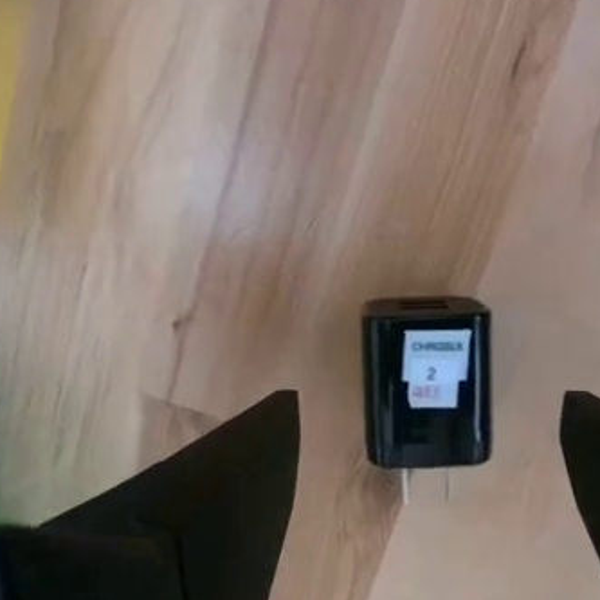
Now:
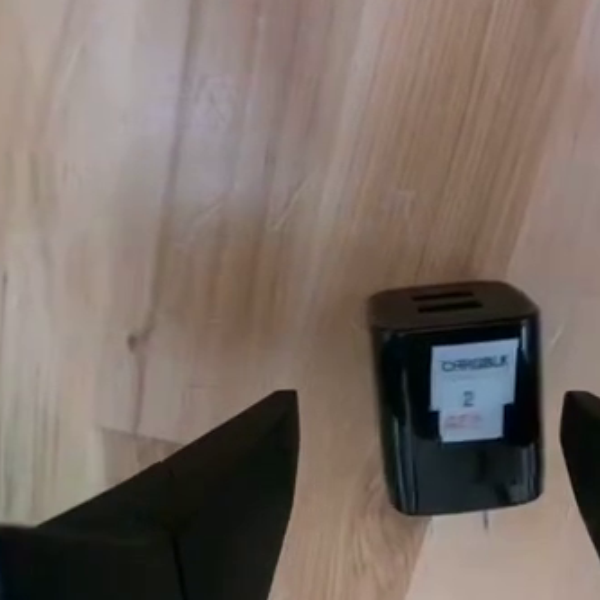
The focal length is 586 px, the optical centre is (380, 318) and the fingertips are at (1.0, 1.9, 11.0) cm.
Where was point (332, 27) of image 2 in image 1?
[354, 99]
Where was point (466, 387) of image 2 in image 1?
[430, 364]
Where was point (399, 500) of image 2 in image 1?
[375, 454]
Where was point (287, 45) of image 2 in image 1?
[319, 111]
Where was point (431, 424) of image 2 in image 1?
[402, 392]
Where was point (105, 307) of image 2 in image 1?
[159, 294]
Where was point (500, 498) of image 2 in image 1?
[456, 458]
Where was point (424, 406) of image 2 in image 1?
[398, 377]
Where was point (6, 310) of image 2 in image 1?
[81, 290]
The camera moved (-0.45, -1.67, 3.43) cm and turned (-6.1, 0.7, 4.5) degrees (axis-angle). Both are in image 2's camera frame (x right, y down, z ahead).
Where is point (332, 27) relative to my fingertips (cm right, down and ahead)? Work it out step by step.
Match in image 1: (354, 99)
Lens distortion: small
Corrected for the turn = (354, 99) rotated by (6.1, -0.7, -4.5) degrees = (325, 28)
Shift in x = 325 - 332 = -7 px, too small to triangulate
Depth ≈ 11.7 cm
Right of the camera = (x - centre x) · depth / focal length = (332 - 380) · 11.7 / 586 = -1.0 cm
Down from the camera = (y - centre y) · depth / focal length = (27 - 318) · 11.7 / 586 = -5.8 cm
Offset = (right, down, depth) - fingertips = (-1.0, -5.8, 11.7) - (1.0, 1.9, 11.0) = (-2.0, -7.7, 0.7) cm
Between the fingers? no
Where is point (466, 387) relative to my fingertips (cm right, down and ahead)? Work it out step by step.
Match in image 1: (430, 364)
Lens distortion: small
Corrected for the turn = (430, 364) rotated by (6.1, -0.7, -4.5) degrees = (424, 298)
Shift in y = 298 - 387 = -89 px
Pixels from centre = 298 - 318 = -20 px
Depth = (focal length · move down - pixels from centre · move ahead) / shift = (586 · (-1.67) - (-20) · 3.43) / (-89) = (-978.62 - (-68.6)) / (-89) = -910.02 / (-89) = 10.2 cm
Right of the camera = (x - centre x) · depth / focal length = (466 - 380) · 10.2 / 586 = 1.5 cm
Down from the camera = (y - centre y) · depth / focal length = (387 - 318) · 10.2 / 586 = 1.2 cm
Offset = (right, down, depth) - fingertips = (1.5, 1.2, 10.2) - (1.0, 1.9, 11.0) = (0.5, -0.7, -0.8) cm
Between the fingers? yes
